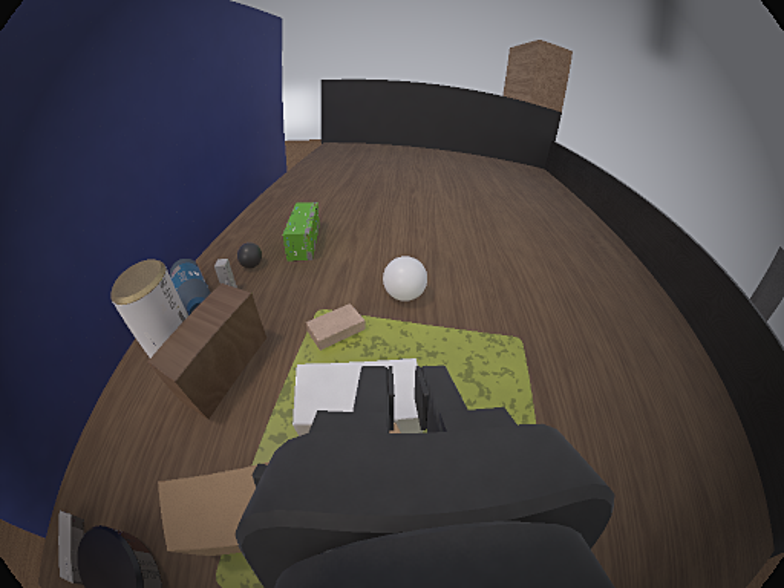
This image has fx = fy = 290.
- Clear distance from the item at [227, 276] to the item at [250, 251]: 1.3 inches
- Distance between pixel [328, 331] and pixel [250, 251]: 7.5 inches
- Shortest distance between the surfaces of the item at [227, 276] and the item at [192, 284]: 0.7 inches
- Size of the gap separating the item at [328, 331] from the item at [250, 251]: 6.1 inches
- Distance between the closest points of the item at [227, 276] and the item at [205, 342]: 2.6 inches
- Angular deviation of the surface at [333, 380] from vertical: 90°
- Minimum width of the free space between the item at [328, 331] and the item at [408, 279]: 1.9 inches
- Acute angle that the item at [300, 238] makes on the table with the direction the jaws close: 85°
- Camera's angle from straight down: 49°
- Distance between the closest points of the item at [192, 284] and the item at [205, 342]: 1.5 inches
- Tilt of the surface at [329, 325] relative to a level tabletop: 1°
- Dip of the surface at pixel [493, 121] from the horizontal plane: 90°
